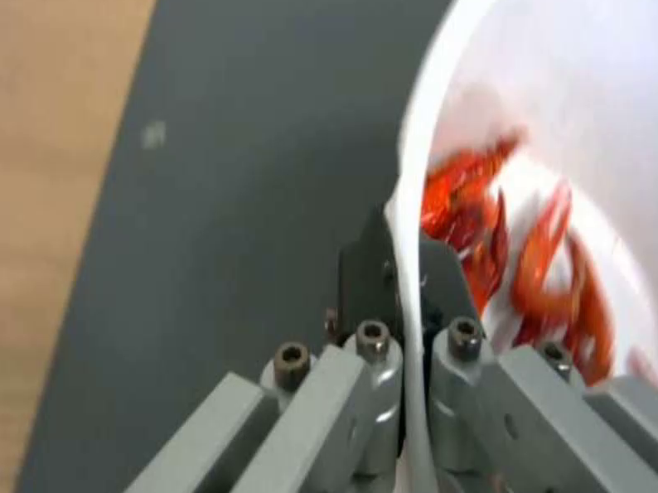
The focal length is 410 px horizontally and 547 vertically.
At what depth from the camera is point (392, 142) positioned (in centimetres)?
24.5

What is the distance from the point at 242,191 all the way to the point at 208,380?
78 mm

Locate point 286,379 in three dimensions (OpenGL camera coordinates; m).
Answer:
(-0.010, -0.023, -0.094)

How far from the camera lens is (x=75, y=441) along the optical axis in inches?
7.14

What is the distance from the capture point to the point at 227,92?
249 millimetres

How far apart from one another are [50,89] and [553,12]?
0.271 metres

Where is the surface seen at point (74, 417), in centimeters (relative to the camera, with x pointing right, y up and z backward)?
(-11.2, -5.7, -18.4)

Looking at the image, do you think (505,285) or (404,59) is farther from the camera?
(404,59)

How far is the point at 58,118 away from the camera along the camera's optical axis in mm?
236

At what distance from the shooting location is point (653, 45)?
0.573 ft

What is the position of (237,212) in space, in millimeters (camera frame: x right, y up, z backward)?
(-49, 14, -222)

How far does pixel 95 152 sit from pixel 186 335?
0.099m

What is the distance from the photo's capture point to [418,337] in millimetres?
107

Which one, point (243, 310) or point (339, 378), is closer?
point (339, 378)

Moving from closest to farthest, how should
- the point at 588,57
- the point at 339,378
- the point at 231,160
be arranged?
the point at 339,378, the point at 588,57, the point at 231,160

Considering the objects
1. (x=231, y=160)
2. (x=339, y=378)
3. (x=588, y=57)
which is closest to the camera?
(x=339, y=378)

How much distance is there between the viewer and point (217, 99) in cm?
24.7

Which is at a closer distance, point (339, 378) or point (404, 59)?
point (339, 378)

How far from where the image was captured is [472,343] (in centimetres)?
9.6

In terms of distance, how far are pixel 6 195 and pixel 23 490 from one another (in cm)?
11.3

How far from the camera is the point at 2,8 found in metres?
0.261

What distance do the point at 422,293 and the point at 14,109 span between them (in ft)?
0.811

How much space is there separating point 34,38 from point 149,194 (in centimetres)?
11.6
